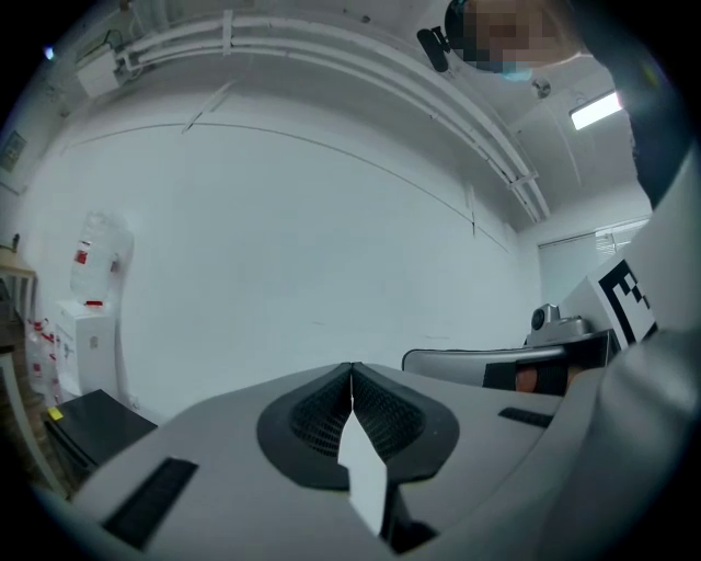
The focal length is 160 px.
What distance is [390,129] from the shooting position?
101.5cm

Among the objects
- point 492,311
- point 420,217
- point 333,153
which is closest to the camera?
point 333,153

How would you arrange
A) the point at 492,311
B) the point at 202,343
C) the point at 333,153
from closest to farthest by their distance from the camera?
the point at 202,343
the point at 333,153
the point at 492,311

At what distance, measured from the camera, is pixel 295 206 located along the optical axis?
781mm

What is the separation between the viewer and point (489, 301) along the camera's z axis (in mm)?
1192

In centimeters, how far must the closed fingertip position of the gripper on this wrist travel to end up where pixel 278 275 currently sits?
72.1

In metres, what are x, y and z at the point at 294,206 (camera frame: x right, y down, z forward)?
(-0.285, -0.387, 0.780)

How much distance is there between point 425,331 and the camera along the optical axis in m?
0.948

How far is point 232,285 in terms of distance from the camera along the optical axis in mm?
669

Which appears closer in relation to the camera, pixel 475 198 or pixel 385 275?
pixel 385 275

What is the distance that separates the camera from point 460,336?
1044 millimetres

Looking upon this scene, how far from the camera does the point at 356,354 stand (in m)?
0.813

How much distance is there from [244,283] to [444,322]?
1.185m

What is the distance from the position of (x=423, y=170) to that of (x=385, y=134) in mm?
404

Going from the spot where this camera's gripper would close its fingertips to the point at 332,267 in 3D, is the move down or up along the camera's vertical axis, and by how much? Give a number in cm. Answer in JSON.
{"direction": "up", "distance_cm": 12.4}

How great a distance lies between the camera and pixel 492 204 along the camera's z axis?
1.377 metres

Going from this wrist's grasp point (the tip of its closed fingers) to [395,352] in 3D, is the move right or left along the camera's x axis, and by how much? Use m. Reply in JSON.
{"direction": "right", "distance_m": 0.253}

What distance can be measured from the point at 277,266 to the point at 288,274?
0.208 feet

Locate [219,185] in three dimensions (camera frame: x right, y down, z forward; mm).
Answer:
(-677, -502, 656)

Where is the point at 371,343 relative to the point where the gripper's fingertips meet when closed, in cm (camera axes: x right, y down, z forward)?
(10.8, 27.3, 73.2)

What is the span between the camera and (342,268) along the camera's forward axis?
0.833m

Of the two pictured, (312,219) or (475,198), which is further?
(475,198)

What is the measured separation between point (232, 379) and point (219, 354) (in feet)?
0.453

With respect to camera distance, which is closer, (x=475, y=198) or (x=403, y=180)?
(x=403, y=180)

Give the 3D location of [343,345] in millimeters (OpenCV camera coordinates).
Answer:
(-33, 320, 799)

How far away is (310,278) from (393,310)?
18.91 inches

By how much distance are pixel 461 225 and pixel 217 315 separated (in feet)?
5.611
